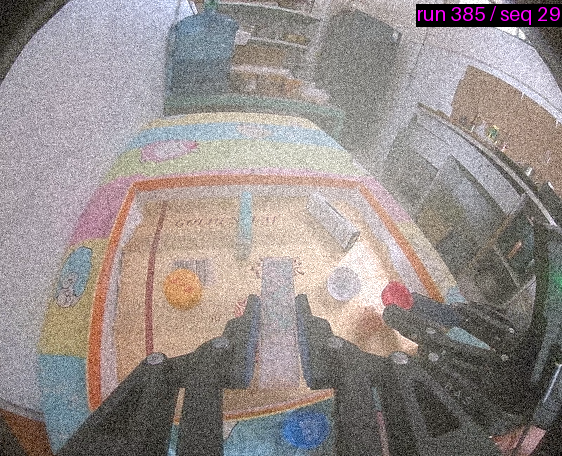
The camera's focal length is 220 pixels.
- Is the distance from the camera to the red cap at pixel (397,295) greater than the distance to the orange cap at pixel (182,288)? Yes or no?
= yes
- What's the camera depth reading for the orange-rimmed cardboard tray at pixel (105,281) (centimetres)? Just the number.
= 12.6
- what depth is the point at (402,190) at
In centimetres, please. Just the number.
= 131.6
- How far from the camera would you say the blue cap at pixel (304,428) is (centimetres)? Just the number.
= 9.9
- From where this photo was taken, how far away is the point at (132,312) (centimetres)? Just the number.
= 13.4
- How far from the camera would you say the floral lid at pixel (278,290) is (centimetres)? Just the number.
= 12.1
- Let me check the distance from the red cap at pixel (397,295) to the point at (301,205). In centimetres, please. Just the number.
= 15.7
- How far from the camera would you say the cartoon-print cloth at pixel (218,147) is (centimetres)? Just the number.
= 35.3
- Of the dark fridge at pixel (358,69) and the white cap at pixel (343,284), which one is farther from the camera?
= dark fridge
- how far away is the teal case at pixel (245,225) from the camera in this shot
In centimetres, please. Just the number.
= 18.7
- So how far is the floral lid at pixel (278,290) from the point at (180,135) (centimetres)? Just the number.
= 42.3
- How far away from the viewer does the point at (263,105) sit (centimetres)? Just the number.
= 75.7
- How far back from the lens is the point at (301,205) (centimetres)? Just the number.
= 26.7
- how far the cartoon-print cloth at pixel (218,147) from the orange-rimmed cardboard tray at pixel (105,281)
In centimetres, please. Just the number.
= 30.6
